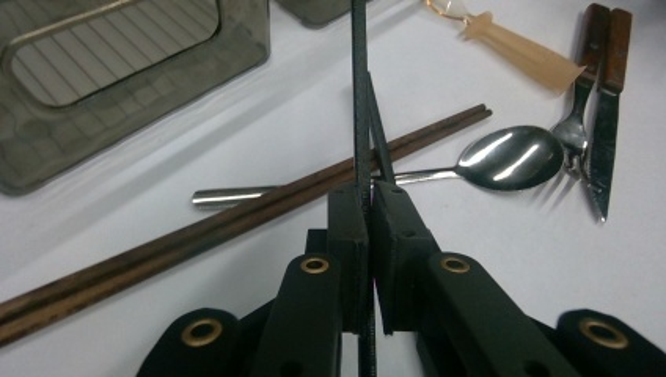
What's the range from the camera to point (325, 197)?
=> about 16.9 centimeters
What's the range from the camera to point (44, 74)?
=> about 18.3 centimeters
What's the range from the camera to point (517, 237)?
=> about 17.0 centimeters
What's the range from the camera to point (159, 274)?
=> about 14.1 centimeters
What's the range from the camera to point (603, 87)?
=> about 22.5 centimeters
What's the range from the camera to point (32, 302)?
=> about 12.8 centimeters
